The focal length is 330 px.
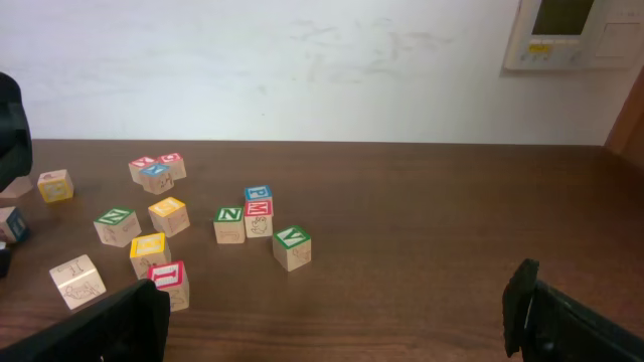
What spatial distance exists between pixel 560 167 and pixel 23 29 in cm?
92.5

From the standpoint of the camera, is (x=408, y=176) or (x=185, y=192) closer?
(x=185, y=192)

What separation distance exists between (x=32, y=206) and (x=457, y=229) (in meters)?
0.55

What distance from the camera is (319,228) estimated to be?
396mm

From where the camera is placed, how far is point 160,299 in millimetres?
90

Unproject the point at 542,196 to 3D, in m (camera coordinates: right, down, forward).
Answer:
(0.326, 0.024, 0.472)

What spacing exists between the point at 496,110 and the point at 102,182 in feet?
2.23

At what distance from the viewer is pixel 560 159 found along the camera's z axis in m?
0.58

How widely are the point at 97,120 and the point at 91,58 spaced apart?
113mm

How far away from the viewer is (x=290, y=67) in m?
0.56

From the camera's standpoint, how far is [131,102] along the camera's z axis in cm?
58.9

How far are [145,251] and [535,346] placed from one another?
0.32 metres

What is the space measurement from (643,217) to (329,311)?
45.0cm

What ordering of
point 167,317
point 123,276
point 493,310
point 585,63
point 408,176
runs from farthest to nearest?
point 585,63
point 408,176
point 123,276
point 493,310
point 167,317

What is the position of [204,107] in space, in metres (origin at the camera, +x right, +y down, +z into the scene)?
(-0.209, -0.133, 0.595)

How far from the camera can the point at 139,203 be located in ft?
1.42

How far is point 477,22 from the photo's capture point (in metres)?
0.53

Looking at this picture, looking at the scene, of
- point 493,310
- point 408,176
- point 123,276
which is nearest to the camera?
point 493,310

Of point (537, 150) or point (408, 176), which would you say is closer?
point (408, 176)

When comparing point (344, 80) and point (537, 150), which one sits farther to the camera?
point (537, 150)

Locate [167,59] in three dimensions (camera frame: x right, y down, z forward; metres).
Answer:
(-0.259, -0.205, 0.554)

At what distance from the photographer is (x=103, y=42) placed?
539 millimetres

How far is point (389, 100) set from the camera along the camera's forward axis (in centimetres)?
59.3
